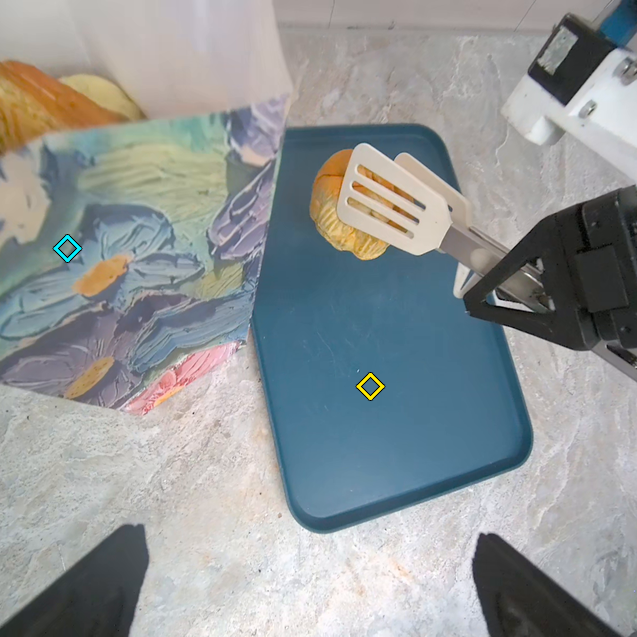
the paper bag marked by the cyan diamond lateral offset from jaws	2.5 inches left
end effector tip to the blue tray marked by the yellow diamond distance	10.6 inches
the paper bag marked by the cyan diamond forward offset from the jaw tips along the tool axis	1.4 inches
